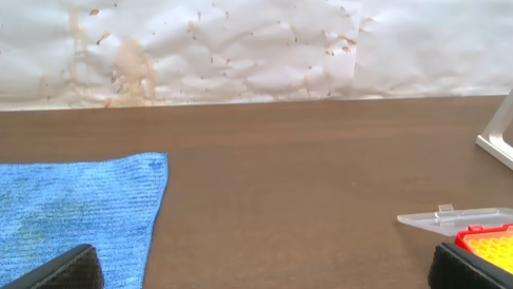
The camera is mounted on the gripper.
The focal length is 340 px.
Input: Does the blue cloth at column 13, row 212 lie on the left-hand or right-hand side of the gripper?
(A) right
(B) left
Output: (B) left
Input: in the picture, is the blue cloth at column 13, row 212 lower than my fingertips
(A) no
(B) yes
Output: (A) no
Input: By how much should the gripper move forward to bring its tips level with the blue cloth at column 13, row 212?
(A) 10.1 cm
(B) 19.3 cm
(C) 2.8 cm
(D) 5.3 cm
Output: (B) 19.3 cm
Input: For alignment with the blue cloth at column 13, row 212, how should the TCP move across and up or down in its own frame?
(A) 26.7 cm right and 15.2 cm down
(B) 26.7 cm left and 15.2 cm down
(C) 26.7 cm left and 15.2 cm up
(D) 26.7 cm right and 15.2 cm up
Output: (B) 26.7 cm left and 15.2 cm down
